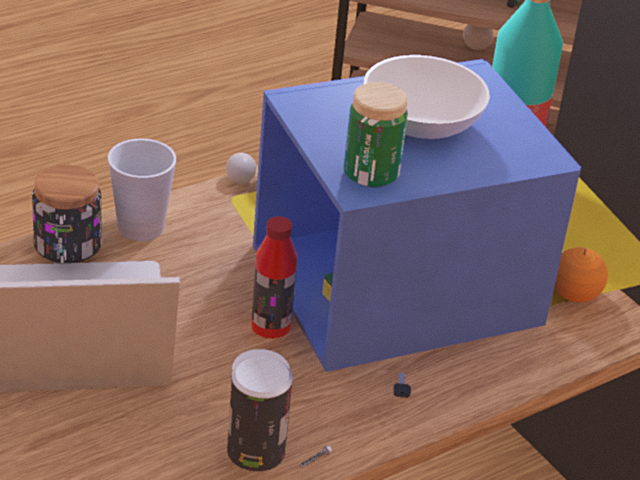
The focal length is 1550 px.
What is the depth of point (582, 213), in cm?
217.6
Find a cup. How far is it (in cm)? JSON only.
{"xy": [141, 186], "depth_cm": 197.6}
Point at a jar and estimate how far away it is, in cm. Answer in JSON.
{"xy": [375, 134], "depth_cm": 171.5}
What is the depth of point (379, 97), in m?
1.72
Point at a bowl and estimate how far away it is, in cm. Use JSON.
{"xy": [434, 94], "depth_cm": 191.5}
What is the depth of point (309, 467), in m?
1.74
